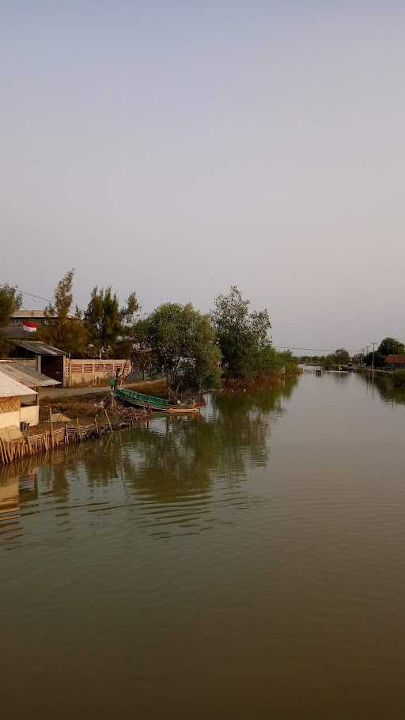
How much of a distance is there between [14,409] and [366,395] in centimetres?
4978

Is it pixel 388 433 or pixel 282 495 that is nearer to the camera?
pixel 282 495

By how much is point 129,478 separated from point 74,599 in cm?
990

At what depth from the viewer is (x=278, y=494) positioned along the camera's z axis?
17750 millimetres

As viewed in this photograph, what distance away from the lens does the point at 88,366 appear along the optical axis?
159 ft

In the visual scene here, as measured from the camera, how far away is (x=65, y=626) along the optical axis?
372 inches

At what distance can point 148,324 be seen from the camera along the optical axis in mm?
44094

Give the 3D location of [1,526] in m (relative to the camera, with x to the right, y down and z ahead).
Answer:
(-5.38, 4.45, 14.49)

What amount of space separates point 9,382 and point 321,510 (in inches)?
539

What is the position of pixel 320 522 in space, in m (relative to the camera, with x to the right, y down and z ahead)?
(3.26, 4.48, 14.96)

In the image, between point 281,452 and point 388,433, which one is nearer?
point 281,452

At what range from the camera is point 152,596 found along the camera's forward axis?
34.7ft

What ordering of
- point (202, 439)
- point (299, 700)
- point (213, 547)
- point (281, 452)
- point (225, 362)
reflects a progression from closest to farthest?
point (299, 700), point (213, 547), point (281, 452), point (202, 439), point (225, 362)

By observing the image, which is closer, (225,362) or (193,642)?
(193,642)

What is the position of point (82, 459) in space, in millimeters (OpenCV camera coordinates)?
(-5175, 4287, 23438)

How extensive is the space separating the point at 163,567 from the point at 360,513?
6756 millimetres

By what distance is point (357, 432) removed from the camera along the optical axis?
108 ft

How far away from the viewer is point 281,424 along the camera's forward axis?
119ft

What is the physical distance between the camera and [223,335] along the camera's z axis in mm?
65312

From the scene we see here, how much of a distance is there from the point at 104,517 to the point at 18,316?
2157 inches

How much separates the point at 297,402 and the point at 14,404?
35871 millimetres

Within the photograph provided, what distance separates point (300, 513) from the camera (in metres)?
15.8

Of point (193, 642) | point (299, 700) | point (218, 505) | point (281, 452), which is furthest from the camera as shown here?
point (281, 452)
